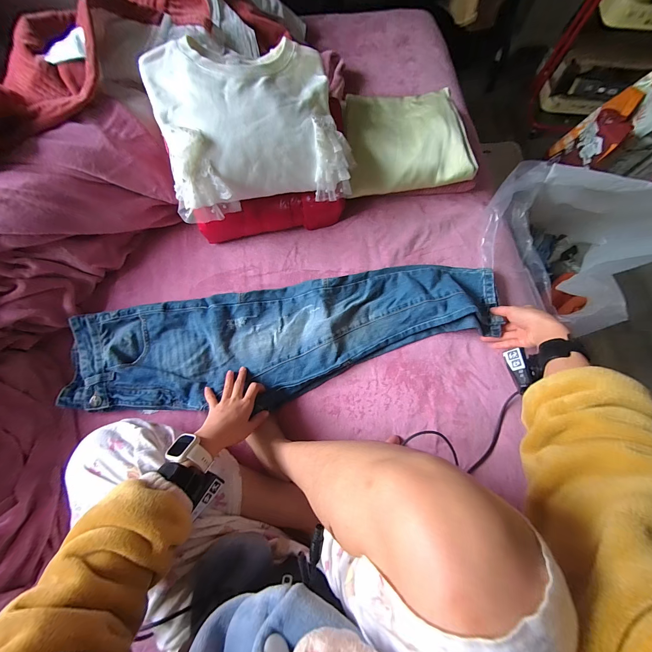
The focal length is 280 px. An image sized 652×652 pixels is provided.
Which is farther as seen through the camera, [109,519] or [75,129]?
[75,129]

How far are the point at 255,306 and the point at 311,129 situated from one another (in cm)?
34.9

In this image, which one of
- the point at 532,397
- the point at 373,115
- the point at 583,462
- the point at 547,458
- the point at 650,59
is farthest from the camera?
the point at 650,59

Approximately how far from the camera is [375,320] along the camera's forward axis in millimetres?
585

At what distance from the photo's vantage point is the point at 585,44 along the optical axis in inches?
42.74

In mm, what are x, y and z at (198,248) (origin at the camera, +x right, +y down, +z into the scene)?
(-291, -178, 641)

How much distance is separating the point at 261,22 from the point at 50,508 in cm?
106.4

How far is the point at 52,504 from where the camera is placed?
1.575 feet

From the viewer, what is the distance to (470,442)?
529 millimetres

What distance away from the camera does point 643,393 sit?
0.293 meters

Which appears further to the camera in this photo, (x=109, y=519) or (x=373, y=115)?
(x=373, y=115)

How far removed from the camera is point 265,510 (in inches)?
18.74

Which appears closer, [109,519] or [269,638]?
[269,638]

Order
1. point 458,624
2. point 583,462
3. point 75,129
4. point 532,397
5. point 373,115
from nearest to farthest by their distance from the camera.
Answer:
point 458,624, point 583,462, point 532,397, point 75,129, point 373,115

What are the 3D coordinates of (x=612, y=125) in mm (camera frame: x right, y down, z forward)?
(1069, -750, 1047)

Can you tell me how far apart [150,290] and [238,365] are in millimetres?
267

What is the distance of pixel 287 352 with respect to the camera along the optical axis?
579 millimetres

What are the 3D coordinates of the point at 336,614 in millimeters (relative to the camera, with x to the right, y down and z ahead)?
(9, 243, 236)

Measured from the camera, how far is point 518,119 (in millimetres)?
1407

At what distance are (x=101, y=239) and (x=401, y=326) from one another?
0.645 metres

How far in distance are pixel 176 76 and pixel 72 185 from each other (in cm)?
26.6

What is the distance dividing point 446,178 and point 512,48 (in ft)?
4.333

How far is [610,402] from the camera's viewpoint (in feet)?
0.964
